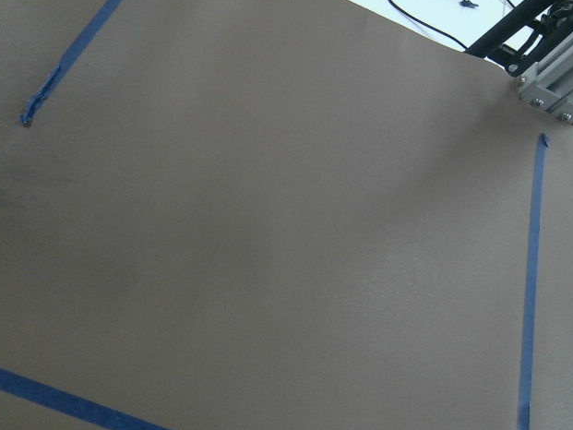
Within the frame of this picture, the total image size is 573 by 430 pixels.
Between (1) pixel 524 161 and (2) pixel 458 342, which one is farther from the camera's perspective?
(1) pixel 524 161

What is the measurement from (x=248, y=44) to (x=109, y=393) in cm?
28.6

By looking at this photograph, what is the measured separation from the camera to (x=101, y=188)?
0.948 ft

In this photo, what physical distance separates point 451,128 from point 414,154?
53mm

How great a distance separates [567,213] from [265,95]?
290 mm

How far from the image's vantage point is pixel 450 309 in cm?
31.8

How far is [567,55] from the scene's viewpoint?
0.375 metres

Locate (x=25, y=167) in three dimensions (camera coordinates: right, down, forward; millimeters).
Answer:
(-171, -31, 282)

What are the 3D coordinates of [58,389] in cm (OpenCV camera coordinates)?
(-12.7, 9.8, 23.9)

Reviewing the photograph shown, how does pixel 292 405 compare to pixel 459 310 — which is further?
pixel 459 310

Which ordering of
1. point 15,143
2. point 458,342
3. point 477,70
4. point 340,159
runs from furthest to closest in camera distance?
point 477,70 > point 340,159 > point 458,342 > point 15,143

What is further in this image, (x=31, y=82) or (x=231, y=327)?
(x=31, y=82)

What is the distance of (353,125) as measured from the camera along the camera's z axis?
364mm

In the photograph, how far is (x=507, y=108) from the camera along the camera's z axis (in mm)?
419

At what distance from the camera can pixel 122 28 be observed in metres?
0.344

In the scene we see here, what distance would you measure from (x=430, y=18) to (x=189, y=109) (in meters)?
0.445

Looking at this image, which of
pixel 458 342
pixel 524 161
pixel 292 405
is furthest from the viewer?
pixel 524 161

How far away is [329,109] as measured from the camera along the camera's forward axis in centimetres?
36.4

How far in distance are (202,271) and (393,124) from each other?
210 millimetres

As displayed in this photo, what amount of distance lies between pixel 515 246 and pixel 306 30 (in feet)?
0.861

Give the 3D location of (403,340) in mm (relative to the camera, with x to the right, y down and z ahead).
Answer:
(82, 87, 298)

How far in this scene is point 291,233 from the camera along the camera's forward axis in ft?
1.020

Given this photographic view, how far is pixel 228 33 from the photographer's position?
0.369 m
